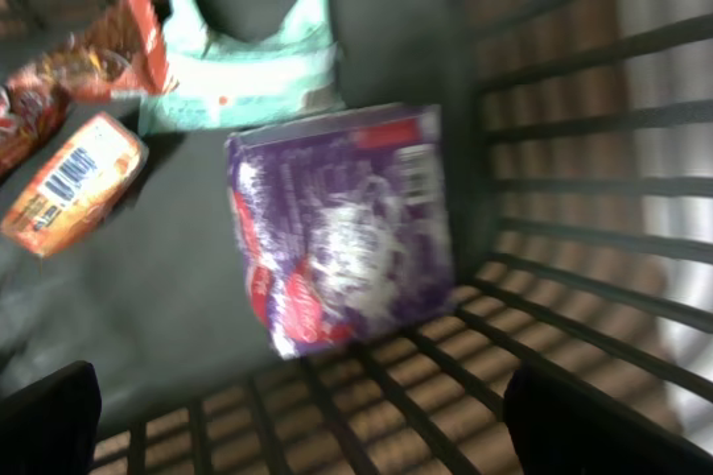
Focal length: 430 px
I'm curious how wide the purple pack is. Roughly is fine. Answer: 12 cm.
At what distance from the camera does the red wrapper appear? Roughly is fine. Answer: 21 cm.
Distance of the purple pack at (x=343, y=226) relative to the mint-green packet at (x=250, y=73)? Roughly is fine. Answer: 10 cm.
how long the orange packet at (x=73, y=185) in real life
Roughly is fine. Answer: 7 cm.
